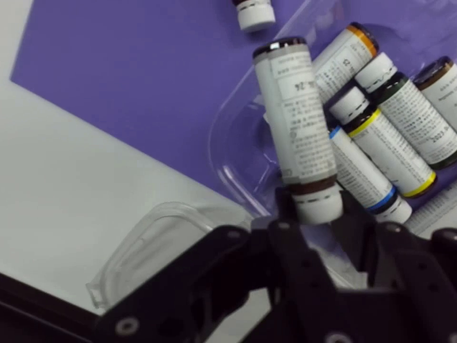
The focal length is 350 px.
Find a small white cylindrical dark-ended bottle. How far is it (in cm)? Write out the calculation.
Position in the image: (282, 58)
Edge pixels: (277, 40), (322, 223)
Span in pixels = sqrt((322 - 277)**2 + (223 - 40)**2) = 188 px
Real span ~ 8.0 cm
Depth = focal length * real span / span in pixels = 350 * 8.0 / 188 = 14.9 cm
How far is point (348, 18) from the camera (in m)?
0.220
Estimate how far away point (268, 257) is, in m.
0.120
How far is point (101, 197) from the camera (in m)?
0.268
